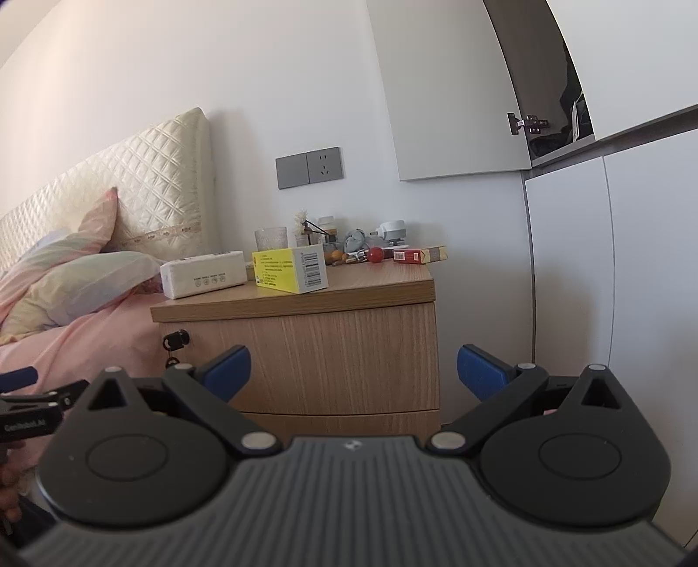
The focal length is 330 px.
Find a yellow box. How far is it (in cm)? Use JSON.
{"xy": [296, 270], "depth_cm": 34.9}
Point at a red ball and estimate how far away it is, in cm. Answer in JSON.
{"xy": [376, 254], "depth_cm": 57.5}
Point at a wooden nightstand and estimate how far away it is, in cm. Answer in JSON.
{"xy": [345, 359], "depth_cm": 37.3}
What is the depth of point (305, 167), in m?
0.79
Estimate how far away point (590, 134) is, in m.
0.45
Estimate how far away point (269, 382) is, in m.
0.39
